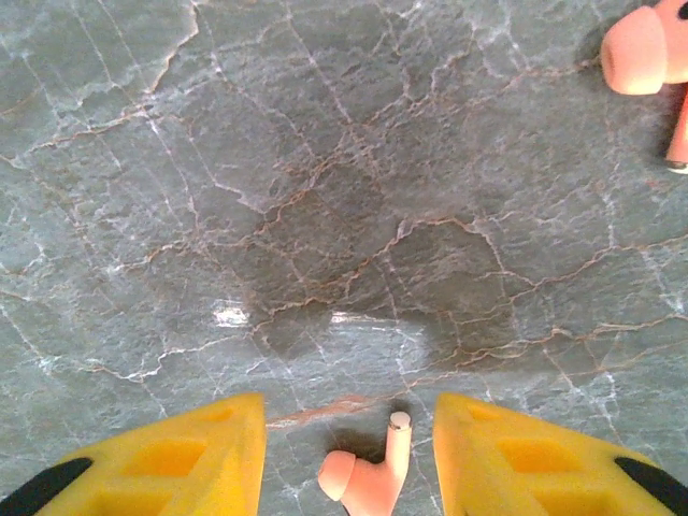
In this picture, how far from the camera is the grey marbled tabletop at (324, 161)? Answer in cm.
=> Roughly 8.7 cm.
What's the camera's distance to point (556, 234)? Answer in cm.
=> Close to 8.9 cm.
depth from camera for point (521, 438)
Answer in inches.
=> About 2.7 in.
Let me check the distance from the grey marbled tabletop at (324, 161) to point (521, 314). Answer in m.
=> Just about 0.057 m.
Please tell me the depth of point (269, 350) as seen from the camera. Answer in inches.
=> The camera is 4.2 in from point (269, 350).
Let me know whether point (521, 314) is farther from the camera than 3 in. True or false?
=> true
